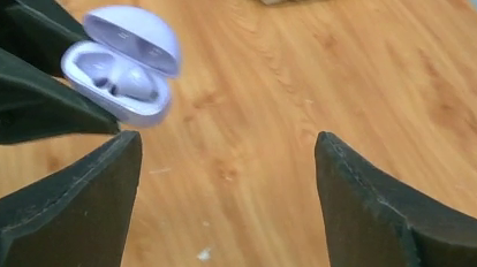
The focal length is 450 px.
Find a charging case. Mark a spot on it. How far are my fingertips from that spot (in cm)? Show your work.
Where the fingertips would meet: at (227, 143), depth ≈ 14.9 cm
Charging case: at (130, 36), depth ≈ 18.6 cm
Ahead = object depth − fingertip depth = 18.6 − 14.9 = 3.7 cm
Right of the fingertips ≈ -4.2 cm
Down from the fingertips ≈ -4.0 cm
Total distance = √(ahead² + right² + down²) = √(3.7² + (-4.2)² + (-4.0)²) = 6.9 cm
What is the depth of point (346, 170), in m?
0.109
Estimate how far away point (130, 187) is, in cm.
13.9
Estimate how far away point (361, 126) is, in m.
0.508
